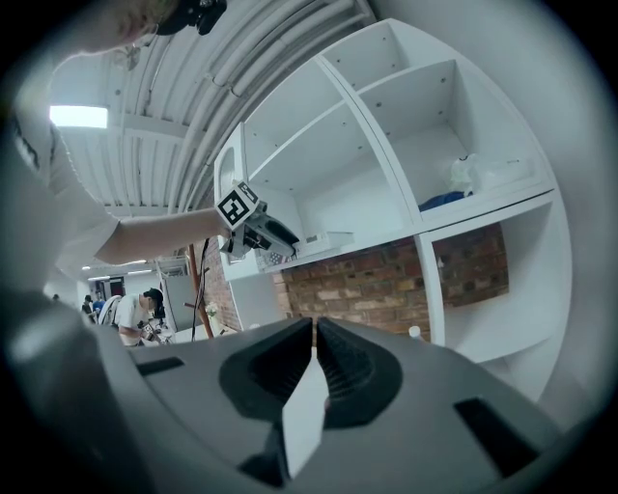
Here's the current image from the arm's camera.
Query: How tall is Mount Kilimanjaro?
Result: About 5,895 metres
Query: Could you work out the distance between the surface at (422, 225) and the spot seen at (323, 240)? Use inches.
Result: The distance is about 7.0 inches.
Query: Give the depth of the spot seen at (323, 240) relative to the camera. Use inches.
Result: I'd estimate 11.4 inches.
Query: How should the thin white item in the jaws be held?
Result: Hold it gently but firmly so it doesn't slip or bend.
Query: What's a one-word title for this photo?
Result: Shelving
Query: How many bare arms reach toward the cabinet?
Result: One bare arm reaches toward it.
